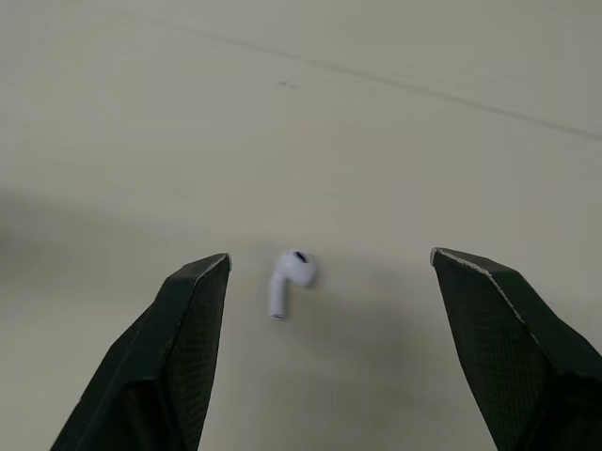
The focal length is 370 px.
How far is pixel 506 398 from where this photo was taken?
67 mm

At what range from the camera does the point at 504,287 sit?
0.232ft

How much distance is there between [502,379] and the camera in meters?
0.068

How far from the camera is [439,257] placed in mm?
100

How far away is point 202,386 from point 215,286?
0.075ft

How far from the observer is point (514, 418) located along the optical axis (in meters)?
0.065

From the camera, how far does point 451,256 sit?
0.093 m

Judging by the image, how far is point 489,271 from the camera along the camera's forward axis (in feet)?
0.249

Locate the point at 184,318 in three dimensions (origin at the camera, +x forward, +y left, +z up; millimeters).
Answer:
(66, 21, -16)

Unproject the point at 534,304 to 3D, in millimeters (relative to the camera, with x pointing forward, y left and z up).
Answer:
(67, -42, -14)

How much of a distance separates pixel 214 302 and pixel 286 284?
0.194ft

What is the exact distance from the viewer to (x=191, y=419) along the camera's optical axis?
67mm

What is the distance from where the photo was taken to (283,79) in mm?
216

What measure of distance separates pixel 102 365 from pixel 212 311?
1.01 inches

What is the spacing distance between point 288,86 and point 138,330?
0.594 ft

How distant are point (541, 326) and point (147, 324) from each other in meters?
0.068

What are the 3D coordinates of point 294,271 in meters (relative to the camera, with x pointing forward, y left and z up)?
(0.142, 0.003, -0.017)

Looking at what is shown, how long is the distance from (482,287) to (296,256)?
8.0 centimetres
